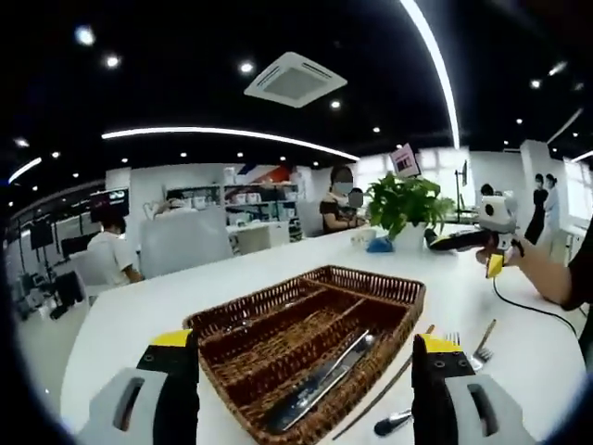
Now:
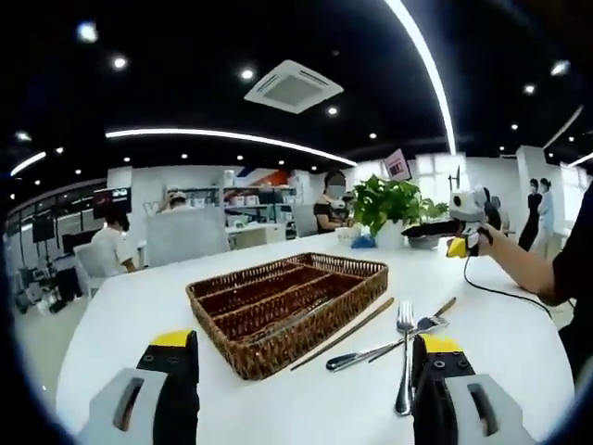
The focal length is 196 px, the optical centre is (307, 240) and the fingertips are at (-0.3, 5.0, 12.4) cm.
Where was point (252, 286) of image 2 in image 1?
[266, 320]
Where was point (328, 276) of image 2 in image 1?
[361, 303]
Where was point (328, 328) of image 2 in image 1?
[372, 379]
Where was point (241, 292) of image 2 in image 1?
[253, 330]
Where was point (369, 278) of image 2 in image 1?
[411, 307]
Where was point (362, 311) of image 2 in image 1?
[403, 346]
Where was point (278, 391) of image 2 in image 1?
out of view
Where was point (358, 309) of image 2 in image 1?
[400, 345]
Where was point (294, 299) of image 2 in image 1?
[323, 339]
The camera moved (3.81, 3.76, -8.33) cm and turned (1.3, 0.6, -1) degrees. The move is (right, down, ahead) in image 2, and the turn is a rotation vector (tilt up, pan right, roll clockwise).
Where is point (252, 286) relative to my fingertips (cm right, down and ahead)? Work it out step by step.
Match in image 1: (266, 320)
Lens distortion: too large to triangulate
Depth ~ 34.9 cm
Right of the camera ~ -10.2 cm
Down from the camera ~ 8.5 cm
Offset = (right, down, depth) - fingertips = (-10.2, 8.5, 34.9) - (-0.3, 5.0, 12.4) = (-9.9, 3.5, 22.5) cm
Between the fingers? no
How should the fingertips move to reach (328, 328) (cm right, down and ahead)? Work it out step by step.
Match in image 1: (372, 379)
Lens distortion: too large to triangulate
Depth ~ 24.2 cm
Right of the camera ~ 2.8 cm
Down from the camera ~ 11.7 cm
Offset = (right, down, depth) - fingertips = (2.8, 11.7, 24.2) - (-0.3, 5.0, 12.4) = (3.1, 6.7, 11.8) cm
Between the fingers? no
